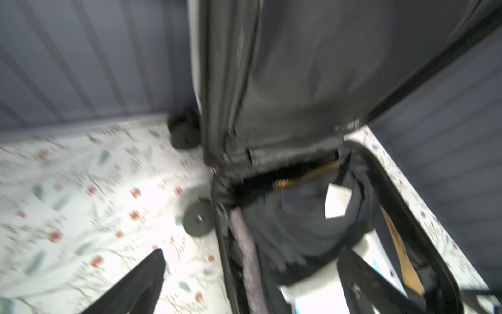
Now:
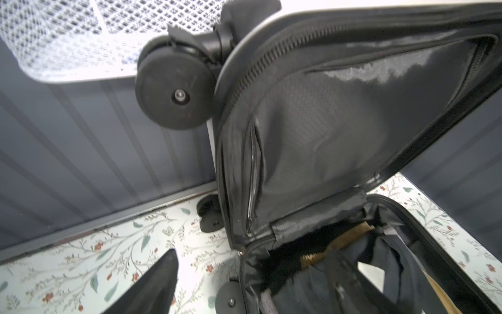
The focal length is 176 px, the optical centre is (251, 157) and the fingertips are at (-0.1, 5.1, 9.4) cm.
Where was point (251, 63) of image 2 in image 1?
out of view
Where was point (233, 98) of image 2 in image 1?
out of view
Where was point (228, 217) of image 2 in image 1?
[206, 117]
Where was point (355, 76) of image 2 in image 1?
out of view
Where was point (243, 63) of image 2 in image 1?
out of view
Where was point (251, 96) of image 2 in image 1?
out of view
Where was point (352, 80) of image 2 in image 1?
out of view
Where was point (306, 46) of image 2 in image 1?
out of view
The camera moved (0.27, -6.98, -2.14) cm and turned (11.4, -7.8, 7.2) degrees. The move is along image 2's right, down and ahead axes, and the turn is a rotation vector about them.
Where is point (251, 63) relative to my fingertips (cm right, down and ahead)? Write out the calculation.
In image 1: out of view, so can't triangulate
Estimated depth ~ 9.0 cm
Right of the camera ~ 0.0 cm
Down from the camera ~ -4.5 cm
Offset = (right, down, depth) - fingertips = (0.0, -4.5, 9.0) - (-0.1, 5.1, 9.4) = (0.1, -9.6, -0.4) cm
Between the fingers? no
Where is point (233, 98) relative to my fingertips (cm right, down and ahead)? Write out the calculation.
In image 1: out of view, so can't triangulate
Estimated depth ~ 10.0 cm
Right of the camera ~ -1.0 cm
Down from the camera ~ -3.1 cm
Offset = (right, down, depth) - fingertips = (-1.0, -3.1, 10.0) - (-0.1, 5.1, 9.4) = (-0.9, -8.2, 0.6) cm
Between the fingers? no
